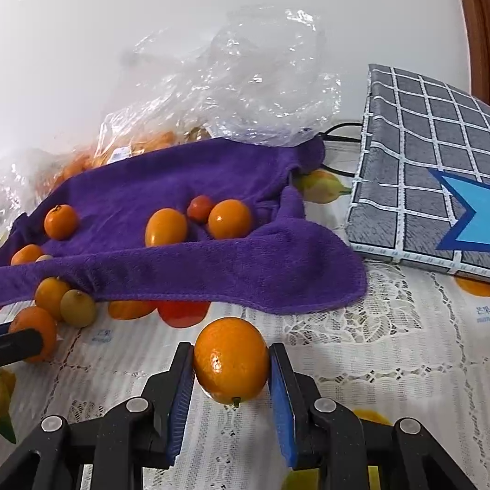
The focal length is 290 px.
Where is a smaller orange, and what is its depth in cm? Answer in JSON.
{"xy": [231, 360], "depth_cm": 10.4}
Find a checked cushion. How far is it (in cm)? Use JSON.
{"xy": [435, 148], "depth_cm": 20.5}
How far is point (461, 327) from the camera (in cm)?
11.9
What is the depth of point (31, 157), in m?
0.396
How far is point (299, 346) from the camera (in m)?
0.144
